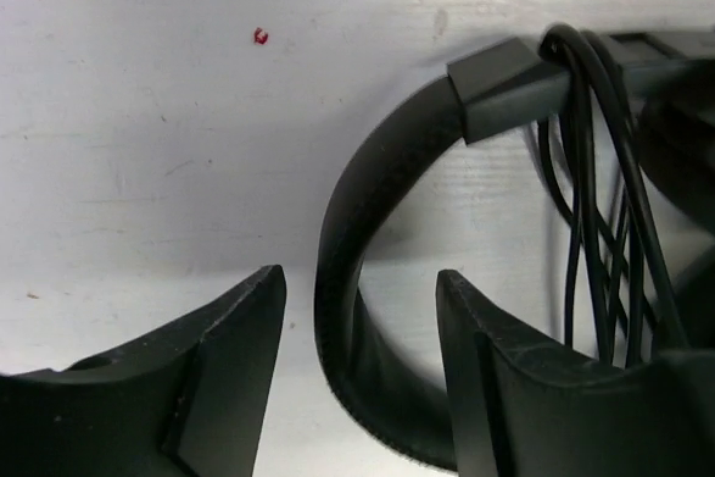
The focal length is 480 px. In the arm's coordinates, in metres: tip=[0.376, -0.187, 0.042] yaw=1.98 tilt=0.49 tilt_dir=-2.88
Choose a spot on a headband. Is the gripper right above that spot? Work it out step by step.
Headband: at (361, 197)
Going straight down, the gripper lands at: (358, 279)
Offset right in the picture: about 0.000 m
Offset up in the picture: about 0.034 m
Picture right, in the arm's axes = (cos(yaw), sin(yaw)) = (cos(1.98), sin(1.98)) = (-0.398, 0.917)
Picture up, in the arm's axes = (-sin(yaw), cos(yaw)) = (-0.917, -0.398)
Move = offset right * picture right + offset up * picture up = 0.000 * (-0.398, 0.917) + 0.034 * (-0.917, -0.398) = (-0.031, -0.014) m
Target = tip + move = (0.376, -0.187) + (-0.031, -0.014) = (0.345, -0.201) m
Length of the move = sqrt((-0.031)^2 + (-0.014)^2) = 0.034 m
Lined up (within 0.02 m)? 0.034 >= 0.02, so no
